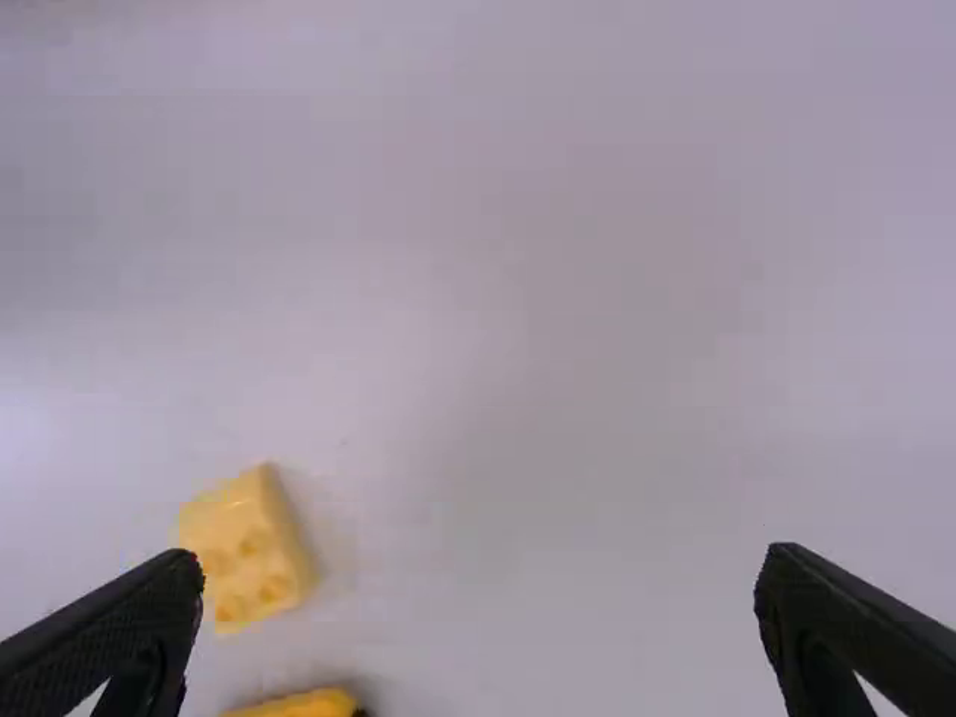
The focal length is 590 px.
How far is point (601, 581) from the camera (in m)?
0.204
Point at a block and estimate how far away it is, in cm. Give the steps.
Location: (241, 531)
Edge pixels: (219, 488), (271, 614)
Apparent size = sqrt((271 - 219)^2 + (614 - 488)^2) = 136 px
True size ≈ 4.4 cm
Distance = focal length * true size / apparent size = 590 * 4.4 / 136 = 19.1 cm
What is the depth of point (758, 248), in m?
0.203
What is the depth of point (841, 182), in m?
0.202
